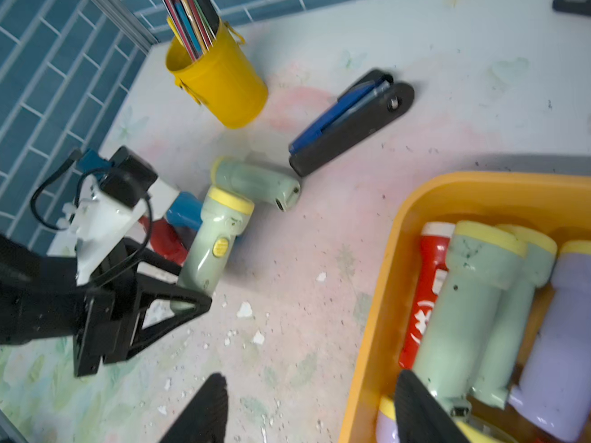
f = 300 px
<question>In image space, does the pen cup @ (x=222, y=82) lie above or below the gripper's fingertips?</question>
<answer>above</answer>
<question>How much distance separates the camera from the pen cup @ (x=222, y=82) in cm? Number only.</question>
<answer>41</answer>
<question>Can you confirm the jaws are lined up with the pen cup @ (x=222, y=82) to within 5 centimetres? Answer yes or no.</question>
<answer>no</answer>
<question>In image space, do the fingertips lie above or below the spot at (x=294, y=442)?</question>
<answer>above</answer>
